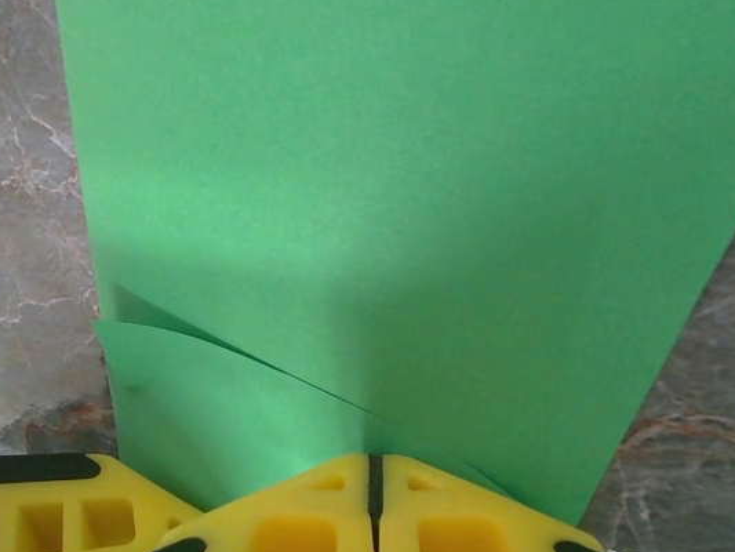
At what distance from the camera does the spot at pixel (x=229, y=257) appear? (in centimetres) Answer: 9.1 cm
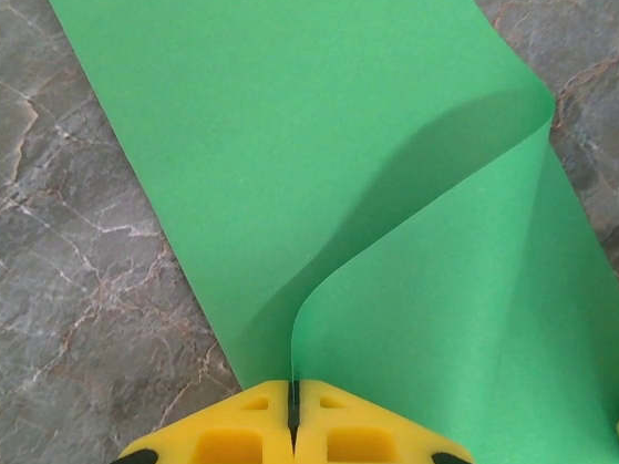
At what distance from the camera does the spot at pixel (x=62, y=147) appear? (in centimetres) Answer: 9.4 cm
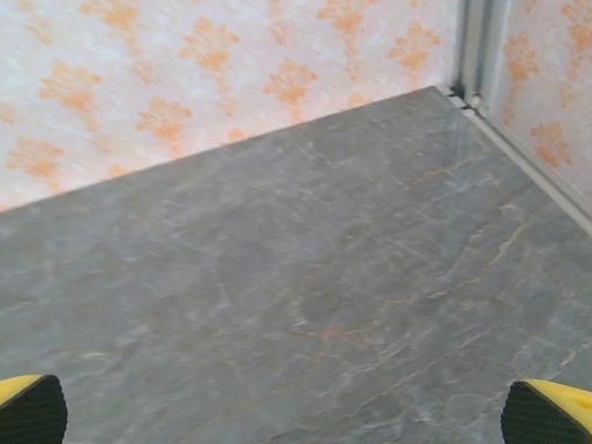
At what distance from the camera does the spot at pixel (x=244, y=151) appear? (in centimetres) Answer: 48.2 cm
